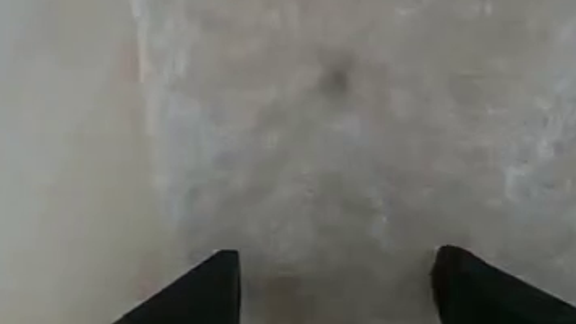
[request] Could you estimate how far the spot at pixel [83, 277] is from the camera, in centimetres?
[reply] 12.1 cm or so.
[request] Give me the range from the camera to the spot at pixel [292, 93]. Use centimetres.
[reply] It's roughly 12.3 cm from the lens.
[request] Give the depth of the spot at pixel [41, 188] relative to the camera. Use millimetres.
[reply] About 124 mm from the camera.
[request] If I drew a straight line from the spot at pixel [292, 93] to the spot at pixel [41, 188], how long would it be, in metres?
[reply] 0.064 m or so.
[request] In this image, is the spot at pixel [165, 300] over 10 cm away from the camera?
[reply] no
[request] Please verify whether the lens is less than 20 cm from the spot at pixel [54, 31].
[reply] yes
